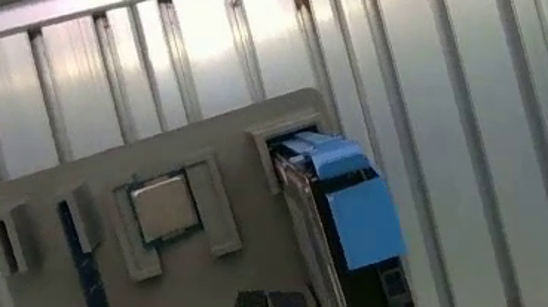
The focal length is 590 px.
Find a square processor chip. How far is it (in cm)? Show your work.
Position in the image: (162, 208)
Endpoints: (155, 180), (174, 236)
Span in pixels = √((174 − 155)² + (236 − 180)²) = 59 px
Real span ≈ 3.4 cm
Distance = focal length × real span ÷ span in pixels = 590 × 3.4 ÷ 59 = 34.0 cm
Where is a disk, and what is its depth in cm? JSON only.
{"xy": [345, 221], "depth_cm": 19.2}
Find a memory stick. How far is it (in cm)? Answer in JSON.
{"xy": [97, 300], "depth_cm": 32.6}
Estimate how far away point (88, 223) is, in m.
0.326
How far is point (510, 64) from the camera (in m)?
0.357
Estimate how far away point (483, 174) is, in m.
0.357
